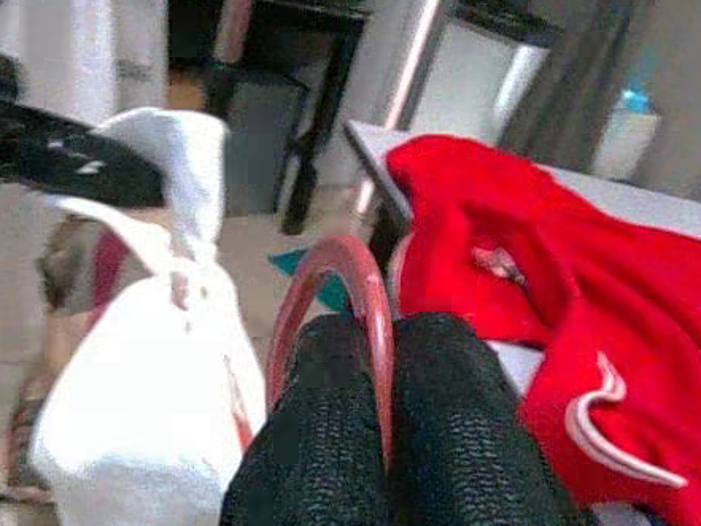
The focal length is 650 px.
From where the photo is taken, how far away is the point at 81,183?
28.2cm

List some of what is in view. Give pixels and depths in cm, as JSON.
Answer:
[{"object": "hook", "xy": [366, 286], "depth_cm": 8.9}, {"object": "white T-shirt", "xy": [56, 16], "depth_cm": 61.3}]

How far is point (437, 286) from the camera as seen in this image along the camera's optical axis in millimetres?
411

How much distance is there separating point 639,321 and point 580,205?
241mm

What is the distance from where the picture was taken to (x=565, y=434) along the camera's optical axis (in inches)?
11.24

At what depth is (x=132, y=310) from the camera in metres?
0.250

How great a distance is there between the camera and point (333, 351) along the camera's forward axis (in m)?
0.077

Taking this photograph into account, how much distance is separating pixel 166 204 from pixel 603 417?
23.1 cm

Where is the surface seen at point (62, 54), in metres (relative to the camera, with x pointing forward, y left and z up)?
(0.632, 0.288, 0.208)

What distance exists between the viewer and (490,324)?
1.306 ft

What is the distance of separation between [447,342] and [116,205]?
0.255 m

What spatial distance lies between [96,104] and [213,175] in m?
0.481

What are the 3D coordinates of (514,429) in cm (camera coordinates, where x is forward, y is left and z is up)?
(6.5, -1.7, -1.7)

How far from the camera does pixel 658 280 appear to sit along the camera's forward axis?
1.563 ft

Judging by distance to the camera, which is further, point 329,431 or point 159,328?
point 159,328

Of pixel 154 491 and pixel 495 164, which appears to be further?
pixel 495 164

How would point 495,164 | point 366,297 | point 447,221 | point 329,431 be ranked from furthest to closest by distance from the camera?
point 495,164
point 447,221
point 366,297
point 329,431

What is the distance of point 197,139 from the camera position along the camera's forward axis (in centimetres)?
25.3
